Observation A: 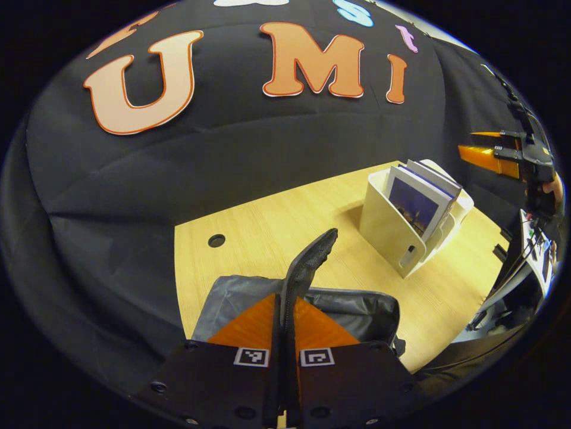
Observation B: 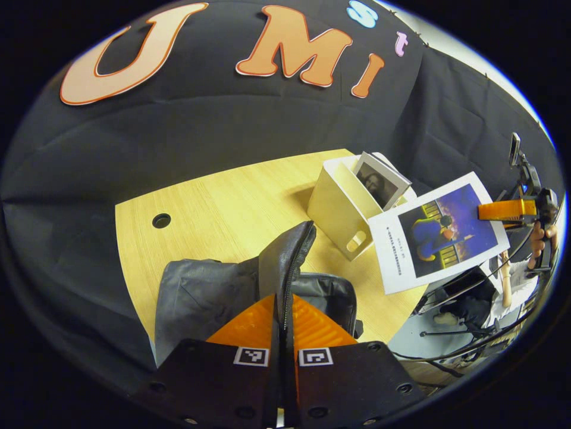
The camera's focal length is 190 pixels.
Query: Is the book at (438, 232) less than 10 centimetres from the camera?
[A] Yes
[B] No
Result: [B] No
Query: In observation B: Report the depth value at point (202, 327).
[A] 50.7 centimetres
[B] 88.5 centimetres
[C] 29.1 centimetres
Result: [C] 29.1 centimetres
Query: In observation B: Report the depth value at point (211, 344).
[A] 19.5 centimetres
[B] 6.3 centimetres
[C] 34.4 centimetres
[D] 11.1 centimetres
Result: [B] 6.3 centimetres
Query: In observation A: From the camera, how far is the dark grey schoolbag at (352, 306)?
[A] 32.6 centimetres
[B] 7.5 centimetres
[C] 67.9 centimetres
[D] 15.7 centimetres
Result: [A] 32.6 centimetres
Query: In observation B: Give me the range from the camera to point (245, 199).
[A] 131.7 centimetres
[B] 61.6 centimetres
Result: [B] 61.6 centimetres
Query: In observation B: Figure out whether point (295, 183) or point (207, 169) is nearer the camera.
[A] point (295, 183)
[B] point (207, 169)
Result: [B] point (207, 169)
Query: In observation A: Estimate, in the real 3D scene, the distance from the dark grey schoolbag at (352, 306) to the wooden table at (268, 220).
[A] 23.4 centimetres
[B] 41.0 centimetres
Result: [B] 41.0 centimetres
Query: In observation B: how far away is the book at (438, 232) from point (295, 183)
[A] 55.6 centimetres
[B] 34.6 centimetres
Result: [A] 55.6 centimetres
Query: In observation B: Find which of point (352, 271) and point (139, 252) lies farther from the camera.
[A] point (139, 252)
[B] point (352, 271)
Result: [B] point (352, 271)
